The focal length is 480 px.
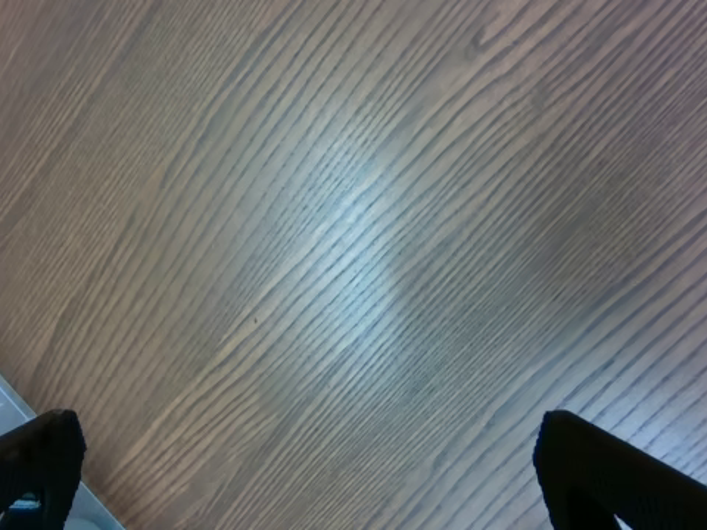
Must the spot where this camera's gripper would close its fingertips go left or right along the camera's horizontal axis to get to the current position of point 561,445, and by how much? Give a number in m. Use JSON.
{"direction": "right", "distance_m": 0.048}

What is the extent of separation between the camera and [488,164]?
0.311 meters

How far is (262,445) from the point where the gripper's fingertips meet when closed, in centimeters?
28.9

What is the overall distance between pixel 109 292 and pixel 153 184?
0.320 ft

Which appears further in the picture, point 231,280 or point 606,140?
point 231,280

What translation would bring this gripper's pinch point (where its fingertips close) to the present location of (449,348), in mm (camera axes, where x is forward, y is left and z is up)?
(231, -73, -21)

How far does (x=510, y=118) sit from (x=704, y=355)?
17.9cm

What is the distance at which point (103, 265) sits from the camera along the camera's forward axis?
0.373 m

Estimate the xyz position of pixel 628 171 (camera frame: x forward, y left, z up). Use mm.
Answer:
(298, -160, 55)

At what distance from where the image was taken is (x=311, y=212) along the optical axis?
0.336 meters

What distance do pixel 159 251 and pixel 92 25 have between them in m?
0.188

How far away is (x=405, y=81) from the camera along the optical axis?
1.039 feet

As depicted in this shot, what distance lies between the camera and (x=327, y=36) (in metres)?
0.323

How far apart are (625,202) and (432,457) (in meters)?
0.202

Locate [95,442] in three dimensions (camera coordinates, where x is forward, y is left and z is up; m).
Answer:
(0.389, 0.223, -0.153)

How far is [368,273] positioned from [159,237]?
16.7 cm

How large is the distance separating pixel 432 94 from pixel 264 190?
13.1cm

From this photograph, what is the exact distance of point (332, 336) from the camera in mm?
340

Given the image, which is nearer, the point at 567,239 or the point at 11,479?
the point at 11,479

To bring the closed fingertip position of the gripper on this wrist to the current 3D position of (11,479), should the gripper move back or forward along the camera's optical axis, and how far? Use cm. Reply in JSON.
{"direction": "back", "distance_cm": 2.6}

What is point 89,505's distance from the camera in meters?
0.367

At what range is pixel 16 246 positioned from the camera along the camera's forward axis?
38.9cm

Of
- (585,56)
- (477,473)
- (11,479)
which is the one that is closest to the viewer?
(11,479)

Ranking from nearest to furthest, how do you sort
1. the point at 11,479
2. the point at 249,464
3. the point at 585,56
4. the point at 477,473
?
the point at 11,479 < the point at 585,56 < the point at 477,473 < the point at 249,464

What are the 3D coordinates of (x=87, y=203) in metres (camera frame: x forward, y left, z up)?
(0.371, 0.219, 0.050)

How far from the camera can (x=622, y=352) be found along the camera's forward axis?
0.307 m
